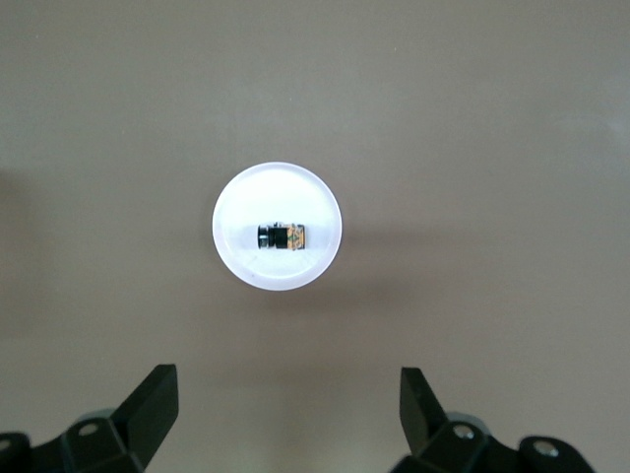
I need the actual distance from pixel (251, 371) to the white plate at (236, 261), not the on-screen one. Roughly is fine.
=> 18 cm
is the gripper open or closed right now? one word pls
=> Open
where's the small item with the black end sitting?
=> It's on the round plate.
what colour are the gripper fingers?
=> The gripper fingers are black.
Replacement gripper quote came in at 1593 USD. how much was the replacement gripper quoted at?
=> The replacement gripper was quoted at 1593 USD.
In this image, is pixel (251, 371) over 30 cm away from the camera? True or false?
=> True
